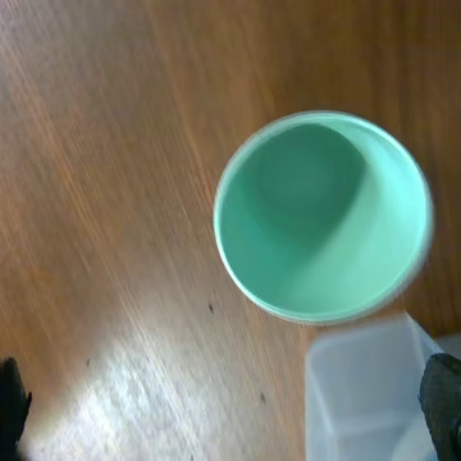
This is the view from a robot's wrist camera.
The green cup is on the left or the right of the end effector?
Right
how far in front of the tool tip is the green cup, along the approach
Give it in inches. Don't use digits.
Six inches
